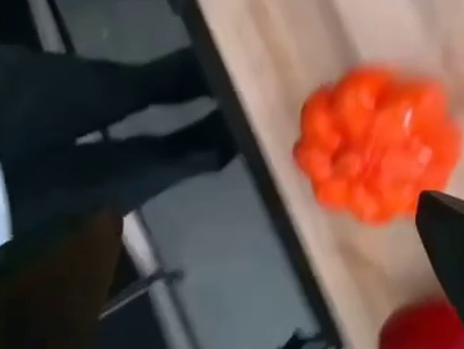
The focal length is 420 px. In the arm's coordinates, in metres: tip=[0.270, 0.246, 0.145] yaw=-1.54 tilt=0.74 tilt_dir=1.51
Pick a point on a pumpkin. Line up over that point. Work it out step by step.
Pumpkin: pixel (380, 143)
Where the gripper would land: (425, 129)
Error right in the picture: about -0.015 m
Error up in the picture: about -0.008 m
Picture right, in the arm's axes = (cos(yaw), sin(yaw)) = (cos(-1.54), sin(-1.54)) = (0.031, -1.000)
Picture up, in the arm's axes = (-sin(yaw), cos(yaw)) = (1.000, 0.031)
Move = error right * picture right + error up * picture up = -0.015 * (0.031, -1.000) + (-0.008) * (1.000, 0.031) = (-0.008, 0.015) m
Target = tip + move = (0.270, 0.246) + (-0.008, 0.015) = (0.262, 0.261) m
Length of the move = sqrt((-0.008)^2 + 0.015^2) = 0.017 m
Lined up before the move (within 0.02 m)? 0.017 < 0.02, so yes
